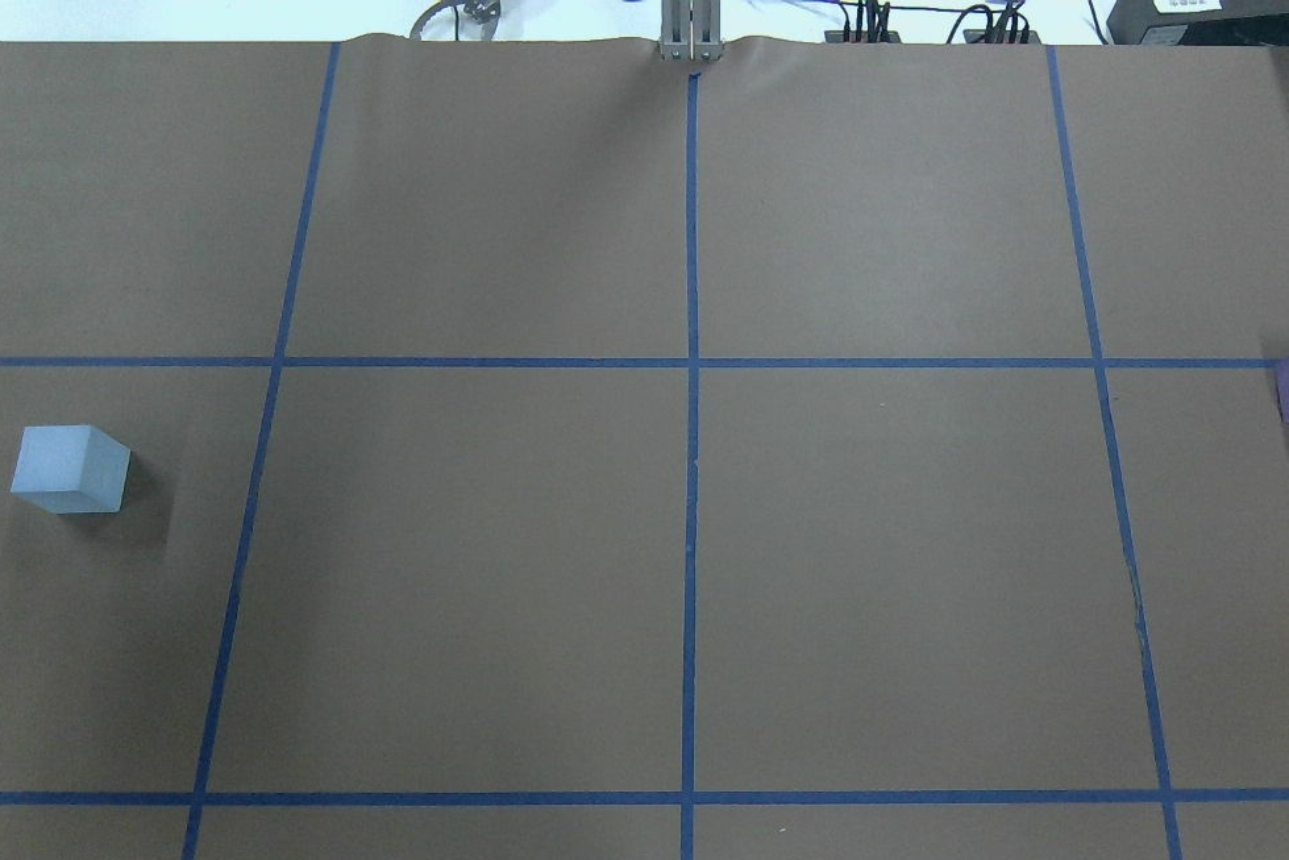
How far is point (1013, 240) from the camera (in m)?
0.958
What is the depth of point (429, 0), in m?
1.200
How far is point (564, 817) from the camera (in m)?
0.752
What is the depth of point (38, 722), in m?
0.768
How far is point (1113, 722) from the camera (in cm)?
78.6
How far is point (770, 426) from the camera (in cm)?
88.0
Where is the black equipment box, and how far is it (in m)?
(1131, 23), 1.142 m
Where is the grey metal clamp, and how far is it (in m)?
(486, 13), 1.169 m
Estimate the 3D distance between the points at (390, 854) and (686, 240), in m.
0.628
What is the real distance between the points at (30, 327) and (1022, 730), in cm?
100.5
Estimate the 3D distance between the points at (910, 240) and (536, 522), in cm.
47.8
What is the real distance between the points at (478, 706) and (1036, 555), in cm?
51.1
